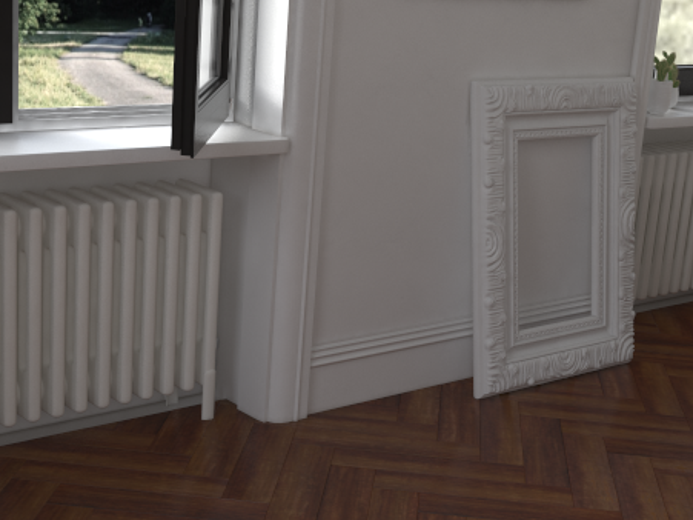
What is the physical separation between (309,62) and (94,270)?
2.84ft

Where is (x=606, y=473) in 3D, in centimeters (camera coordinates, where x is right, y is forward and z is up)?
(79, 407, -65)

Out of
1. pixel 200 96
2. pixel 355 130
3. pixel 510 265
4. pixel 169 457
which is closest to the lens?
pixel 200 96

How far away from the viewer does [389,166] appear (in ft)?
14.3

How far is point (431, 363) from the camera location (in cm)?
469

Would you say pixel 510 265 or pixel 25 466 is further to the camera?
pixel 510 265

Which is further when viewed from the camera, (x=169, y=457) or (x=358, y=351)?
(x=358, y=351)

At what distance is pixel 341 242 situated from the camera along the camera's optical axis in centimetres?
430

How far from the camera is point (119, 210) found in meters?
3.94

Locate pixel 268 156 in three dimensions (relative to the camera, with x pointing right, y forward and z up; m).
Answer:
(-0.23, 4.11, 0.31)

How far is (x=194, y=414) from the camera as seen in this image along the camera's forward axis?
4305mm

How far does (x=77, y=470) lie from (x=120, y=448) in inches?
7.6

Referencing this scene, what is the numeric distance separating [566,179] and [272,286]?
1.32 metres

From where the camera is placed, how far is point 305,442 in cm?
415

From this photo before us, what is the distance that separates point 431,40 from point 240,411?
1.32m

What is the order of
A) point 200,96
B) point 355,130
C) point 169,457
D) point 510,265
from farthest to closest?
1. point 510,265
2. point 355,130
3. point 169,457
4. point 200,96

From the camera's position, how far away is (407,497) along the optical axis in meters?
3.80

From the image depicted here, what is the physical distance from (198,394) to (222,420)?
0.97 ft

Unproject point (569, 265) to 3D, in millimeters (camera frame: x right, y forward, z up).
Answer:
(833, 5061, -20)

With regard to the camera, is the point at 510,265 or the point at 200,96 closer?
the point at 200,96

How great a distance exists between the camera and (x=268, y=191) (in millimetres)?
4129

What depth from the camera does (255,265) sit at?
13.8 feet

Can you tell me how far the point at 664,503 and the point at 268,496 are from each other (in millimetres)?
1145
